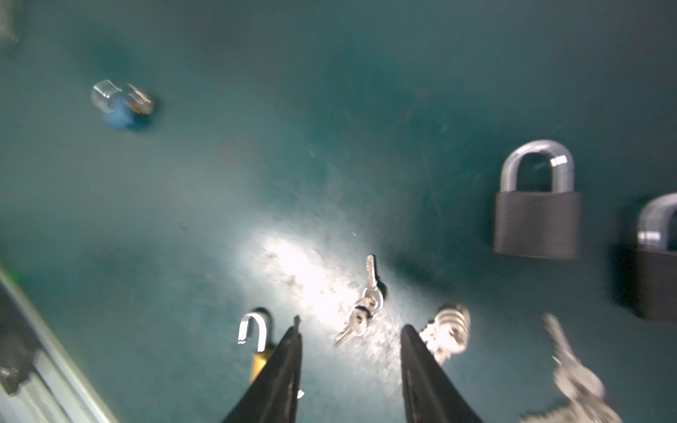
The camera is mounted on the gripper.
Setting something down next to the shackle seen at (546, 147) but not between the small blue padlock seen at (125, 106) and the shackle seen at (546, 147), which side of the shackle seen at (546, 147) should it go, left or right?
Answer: Right
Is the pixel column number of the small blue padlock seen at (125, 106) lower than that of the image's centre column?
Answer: Yes
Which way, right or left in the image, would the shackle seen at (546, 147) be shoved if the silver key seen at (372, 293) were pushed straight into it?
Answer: Right
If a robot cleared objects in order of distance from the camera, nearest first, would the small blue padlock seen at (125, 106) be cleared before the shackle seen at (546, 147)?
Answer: No
